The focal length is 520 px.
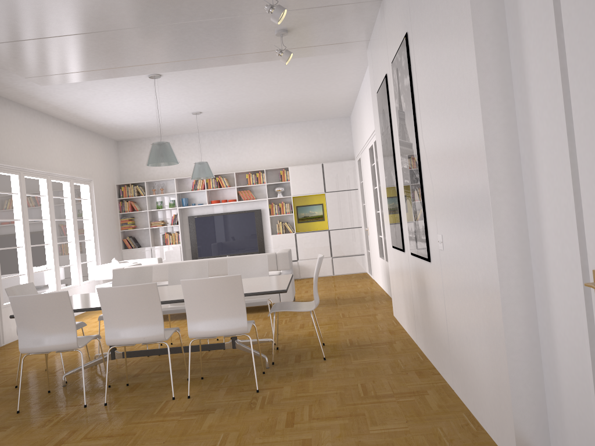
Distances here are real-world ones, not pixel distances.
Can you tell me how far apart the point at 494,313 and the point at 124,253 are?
1008 cm

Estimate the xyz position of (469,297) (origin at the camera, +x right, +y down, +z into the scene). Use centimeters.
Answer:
(100, 49, 299)

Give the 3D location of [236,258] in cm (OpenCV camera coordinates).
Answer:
(-72, 54, 603)

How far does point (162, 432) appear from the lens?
11.1 ft

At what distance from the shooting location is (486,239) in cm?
259

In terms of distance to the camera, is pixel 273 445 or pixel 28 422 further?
pixel 28 422

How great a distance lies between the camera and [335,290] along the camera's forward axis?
901 centimetres

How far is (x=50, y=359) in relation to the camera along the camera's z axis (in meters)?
5.84

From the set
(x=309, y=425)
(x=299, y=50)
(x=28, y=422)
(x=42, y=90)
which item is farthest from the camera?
(x=42, y=90)

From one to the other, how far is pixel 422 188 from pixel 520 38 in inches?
67.9

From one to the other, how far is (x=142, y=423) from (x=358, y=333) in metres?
2.69

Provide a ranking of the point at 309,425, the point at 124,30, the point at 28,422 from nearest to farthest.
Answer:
the point at 309,425 < the point at 28,422 < the point at 124,30

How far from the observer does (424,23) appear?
3.42 m

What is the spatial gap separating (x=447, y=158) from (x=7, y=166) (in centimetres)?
664

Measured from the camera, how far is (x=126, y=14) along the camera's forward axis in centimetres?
471

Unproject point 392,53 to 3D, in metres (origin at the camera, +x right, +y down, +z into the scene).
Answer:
(0.87, -1.45, 4.70)

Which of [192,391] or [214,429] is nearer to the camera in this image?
[214,429]

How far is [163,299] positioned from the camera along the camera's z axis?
447 cm

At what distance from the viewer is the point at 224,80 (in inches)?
306

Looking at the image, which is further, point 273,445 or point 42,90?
point 42,90

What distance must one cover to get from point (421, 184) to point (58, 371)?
4.04 m

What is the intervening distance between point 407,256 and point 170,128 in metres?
7.42

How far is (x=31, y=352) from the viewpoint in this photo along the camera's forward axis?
13.4 feet
